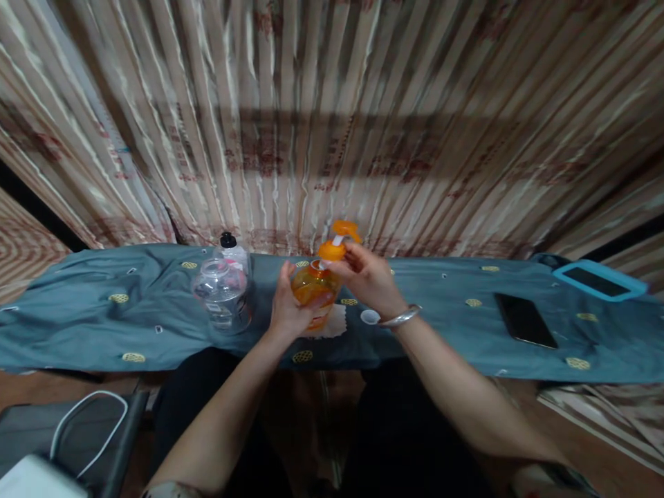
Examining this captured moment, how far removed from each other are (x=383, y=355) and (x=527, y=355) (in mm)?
310

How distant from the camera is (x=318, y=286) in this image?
36.4cm

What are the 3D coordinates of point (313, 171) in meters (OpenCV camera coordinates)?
(-0.079, -0.409, 0.904)

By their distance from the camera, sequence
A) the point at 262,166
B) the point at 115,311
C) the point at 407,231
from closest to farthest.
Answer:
1. the point at 115,311
2. the point at 262,166
3. the point at 407,231

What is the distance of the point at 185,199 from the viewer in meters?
0.90

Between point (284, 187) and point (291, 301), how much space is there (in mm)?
795

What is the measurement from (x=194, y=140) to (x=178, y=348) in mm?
874

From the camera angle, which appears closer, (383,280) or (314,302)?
(383,280)

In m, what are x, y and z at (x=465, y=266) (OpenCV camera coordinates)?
(0.387, 0.070, 0.768)

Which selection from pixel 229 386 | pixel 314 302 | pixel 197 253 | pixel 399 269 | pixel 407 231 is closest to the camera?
pixel 229 386

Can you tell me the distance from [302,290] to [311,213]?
0.76 meters

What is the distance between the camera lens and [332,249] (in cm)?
29.3

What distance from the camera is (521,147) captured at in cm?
100.7

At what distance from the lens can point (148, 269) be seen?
1.584ft

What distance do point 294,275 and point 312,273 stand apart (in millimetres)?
29

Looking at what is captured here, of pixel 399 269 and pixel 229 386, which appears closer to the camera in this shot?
pixel 229 386

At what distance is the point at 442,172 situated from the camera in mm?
1005

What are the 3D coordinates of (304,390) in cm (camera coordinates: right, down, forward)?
(-9.0, 62.5, 71.3)

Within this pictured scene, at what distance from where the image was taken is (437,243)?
1.27 m

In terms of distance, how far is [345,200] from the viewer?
107.7cm

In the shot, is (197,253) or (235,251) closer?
(235,251)

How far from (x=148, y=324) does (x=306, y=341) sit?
32.4 centimetres

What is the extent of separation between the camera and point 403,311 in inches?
10.65
